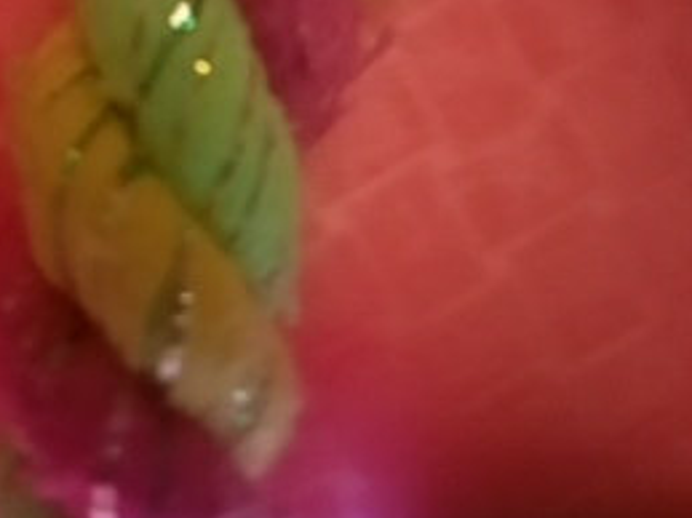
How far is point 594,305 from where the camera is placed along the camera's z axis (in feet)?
0.27

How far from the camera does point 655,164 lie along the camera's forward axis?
3.28 inches

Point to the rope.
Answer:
[180, 185]

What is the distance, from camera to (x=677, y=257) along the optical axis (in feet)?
0.28

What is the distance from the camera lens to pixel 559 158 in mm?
81

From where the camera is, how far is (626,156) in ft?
0.27

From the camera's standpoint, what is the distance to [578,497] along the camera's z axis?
0.08 m

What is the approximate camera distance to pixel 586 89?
0.08m
